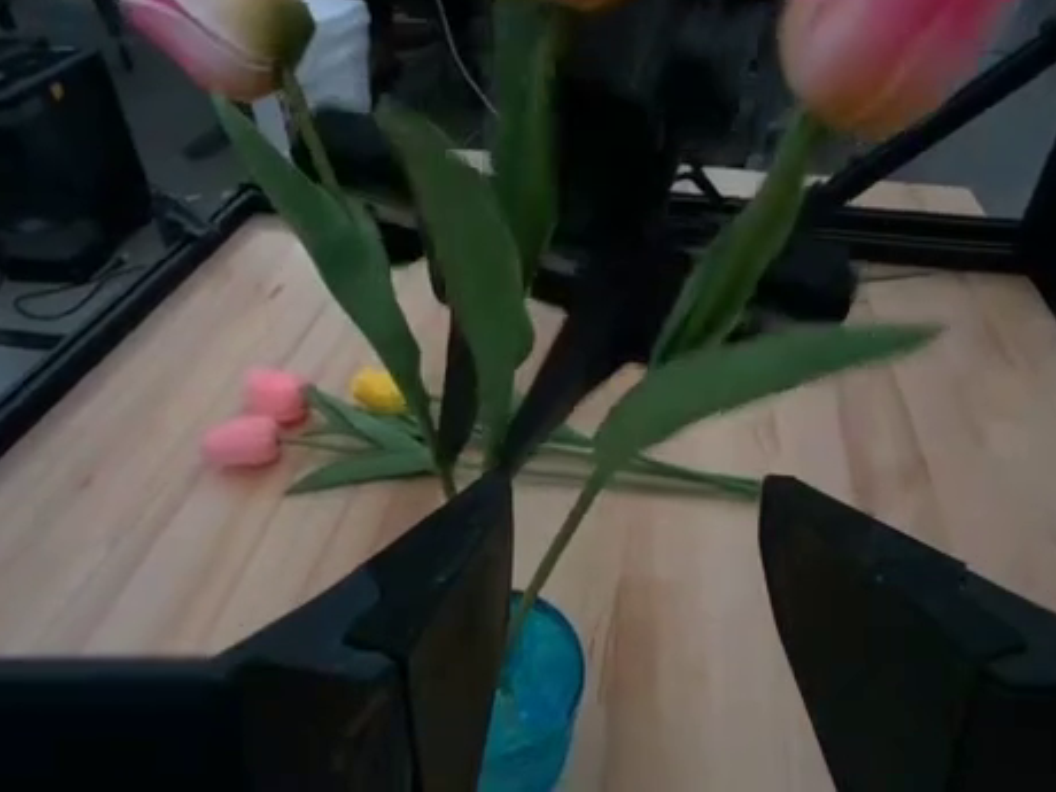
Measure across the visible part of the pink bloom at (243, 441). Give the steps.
Real size ~ 4.4 cm
Edge pixels: (203, 441), (278, 441)
Apparent size = 278 - 203 = 75 px
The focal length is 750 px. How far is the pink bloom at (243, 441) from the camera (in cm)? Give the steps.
Distance = focal length * real size / apparent size = 750 * 4.4 / 75 = 44.0 cm
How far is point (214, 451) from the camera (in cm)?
44.4
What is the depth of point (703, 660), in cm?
36.5
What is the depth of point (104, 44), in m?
3.573
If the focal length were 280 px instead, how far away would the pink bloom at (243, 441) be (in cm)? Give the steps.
Distance = focal length * real size / apparent size = 280 * 4.4 / 75 = 16.4 cm
